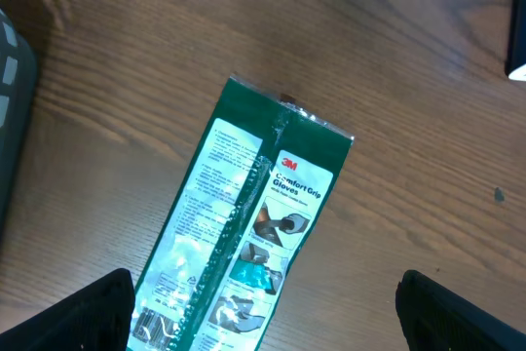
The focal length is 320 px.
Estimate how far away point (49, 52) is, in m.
0.299
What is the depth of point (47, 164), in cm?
30.4
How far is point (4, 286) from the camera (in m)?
0.307
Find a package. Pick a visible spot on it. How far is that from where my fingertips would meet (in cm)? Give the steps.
Where the fingertips would meet: pixel (260, 288), depth: about 9.5 cm
Package: pixel (259, 179), depth: about 30.6 cm
Ahead = object depth - fingertip depth = 30.6 - 9.5 = 21.1 cm
Right of the fingertips: about -0.3 cm
Down from the fingertips: about -3.0 cm
Straight-line distance = sqrt(ahead^2 + right^2 + down^2) = sqrt(21.1^2 + (-0.3)^2 + (-3.0)^2) = 21.3 cm
